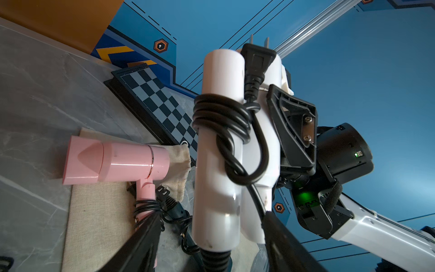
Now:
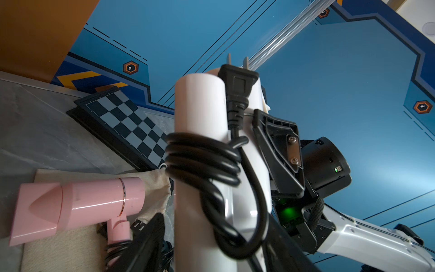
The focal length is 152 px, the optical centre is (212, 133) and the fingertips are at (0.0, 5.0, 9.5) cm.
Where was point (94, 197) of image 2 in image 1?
[128, 157]
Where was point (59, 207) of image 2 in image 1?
[101, 160]
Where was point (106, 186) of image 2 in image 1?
[138, 149]
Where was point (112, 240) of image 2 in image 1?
[140, 197]
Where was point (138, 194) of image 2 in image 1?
[163, 162]
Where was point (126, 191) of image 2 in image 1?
[154, 157]
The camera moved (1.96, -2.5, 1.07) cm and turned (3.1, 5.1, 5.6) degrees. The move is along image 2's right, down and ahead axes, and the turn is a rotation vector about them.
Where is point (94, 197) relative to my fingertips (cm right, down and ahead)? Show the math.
In image 1: (128, 157)
Lens distortion: small, but non-square pixels can throw off triangulation
Depth ≈ 23.3 cm
Right of the camera ≈ -18.1 cm
Down from the camera ≈ 9.2 cm
From the fingertips = (right, down, depth) - fingertips = (-18.1, 9.2, 23.3) - (0.0, 5.0, 9.5) = (-18.1, 4.2, 13.8) cm
Is that point where the fingertips would close? no
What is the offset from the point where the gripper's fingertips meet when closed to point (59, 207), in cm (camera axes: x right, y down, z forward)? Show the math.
In image 1: (101, 160)
Lens distortion: small, but non-square pixels can throw off triangulation
Depth ≈ 20.6 cm
Right of the camera ≈ -20.7 cm
Down from the camera ≈ 9.4 cm
From the fingertips = (right, down, depth) - fingertips = (-20.7, 9.4, 20.6) - (0.0, 5.0, 9.5) = (-20.7, 4.4, 11.1) cm
Is that point where the fingertips would close? no
